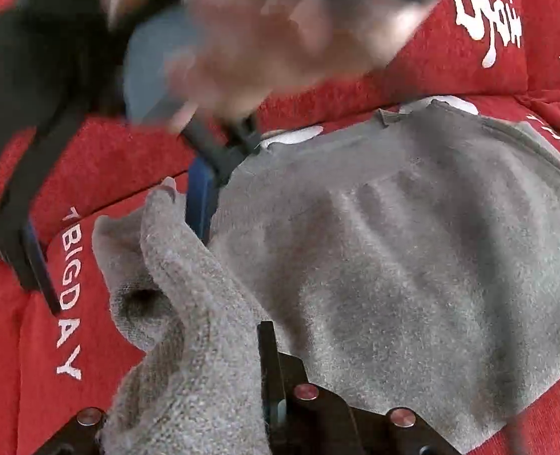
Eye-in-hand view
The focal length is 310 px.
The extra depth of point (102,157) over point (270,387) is 17.9 cm.
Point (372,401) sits 13.0 cm from the camera.
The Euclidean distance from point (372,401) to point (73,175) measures 32.3 cm.
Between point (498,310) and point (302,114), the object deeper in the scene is point (302,114).
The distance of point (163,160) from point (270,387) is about 26.7 cm.
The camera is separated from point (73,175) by 26.4 cm.
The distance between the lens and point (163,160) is 29.4 cm.
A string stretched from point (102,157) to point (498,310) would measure 34.4 cm.
